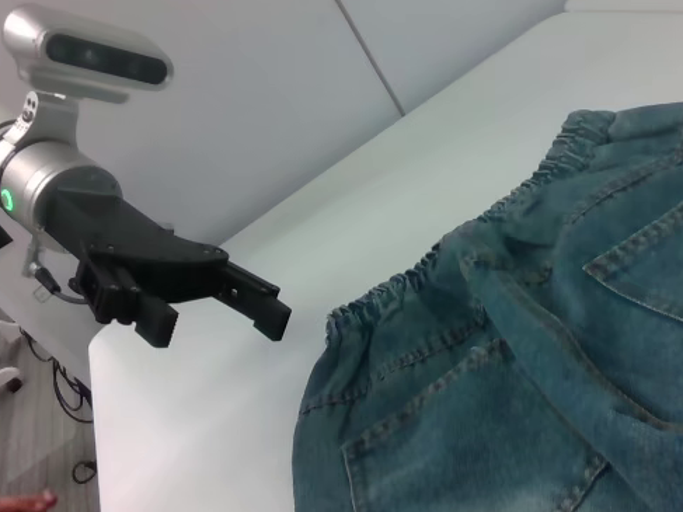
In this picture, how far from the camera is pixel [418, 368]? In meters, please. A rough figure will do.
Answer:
Maybe 0.50m.
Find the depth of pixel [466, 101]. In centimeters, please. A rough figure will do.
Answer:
Its depth is about 85cm.
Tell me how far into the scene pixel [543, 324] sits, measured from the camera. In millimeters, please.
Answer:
Roughly 434mm.
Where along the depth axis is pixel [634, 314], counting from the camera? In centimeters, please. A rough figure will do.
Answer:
About 44cm.
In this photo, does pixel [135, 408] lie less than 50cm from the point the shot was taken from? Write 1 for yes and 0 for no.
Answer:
0
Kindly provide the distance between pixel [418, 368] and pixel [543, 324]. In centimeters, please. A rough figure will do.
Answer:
Estimated: 9cm.
